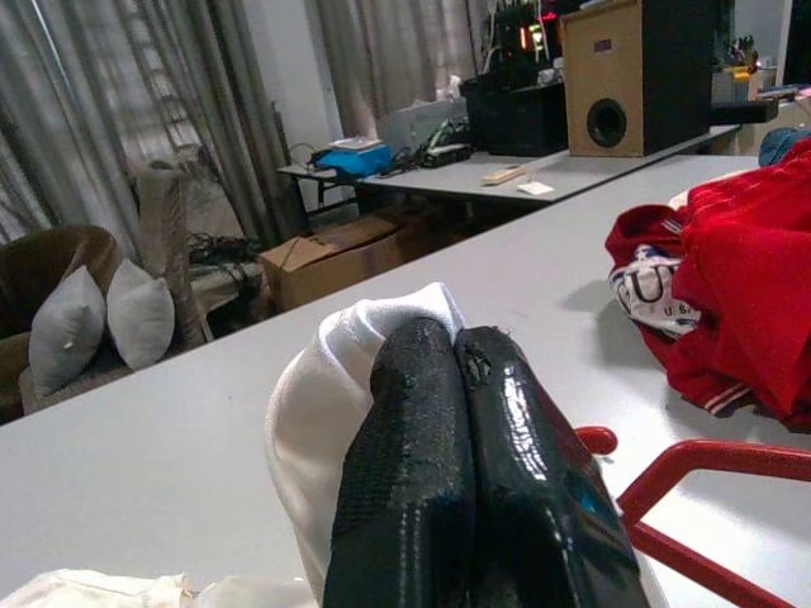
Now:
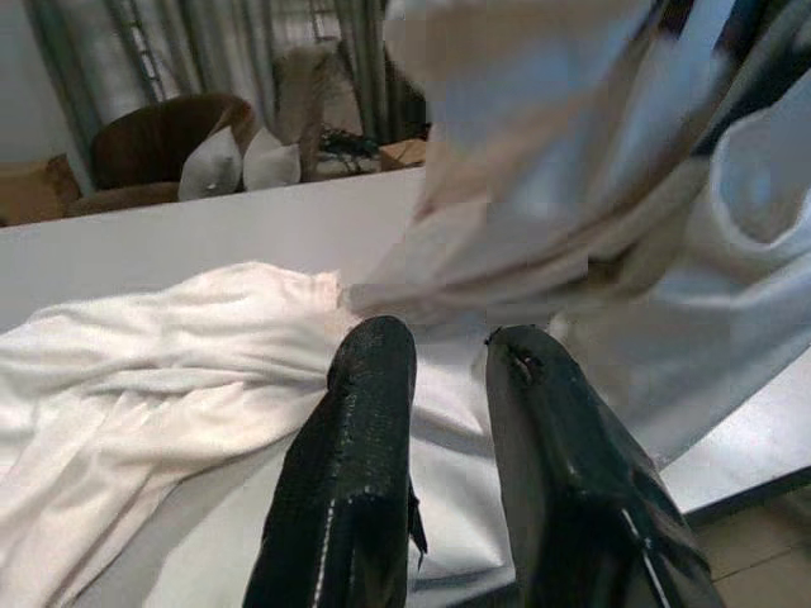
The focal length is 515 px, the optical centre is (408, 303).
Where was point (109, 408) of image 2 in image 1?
out of view
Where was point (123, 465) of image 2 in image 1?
out of view
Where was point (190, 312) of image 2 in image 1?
out of view
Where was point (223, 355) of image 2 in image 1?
out of view
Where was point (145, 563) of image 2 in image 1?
out of view
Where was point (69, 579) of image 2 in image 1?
out of view
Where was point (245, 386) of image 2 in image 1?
out of view
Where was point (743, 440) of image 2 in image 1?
out of view
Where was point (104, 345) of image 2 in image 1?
out of view
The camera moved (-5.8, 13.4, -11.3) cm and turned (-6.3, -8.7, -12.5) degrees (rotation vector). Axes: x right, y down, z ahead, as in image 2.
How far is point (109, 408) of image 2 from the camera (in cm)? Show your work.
Match in image 1: out of view, so can't triangulate
Estimated depth ≈ 31.8 cm
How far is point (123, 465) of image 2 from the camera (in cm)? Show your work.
Match in image 1: out of view, so can't triangulate
Estimated depth ≈ 26.1 cm
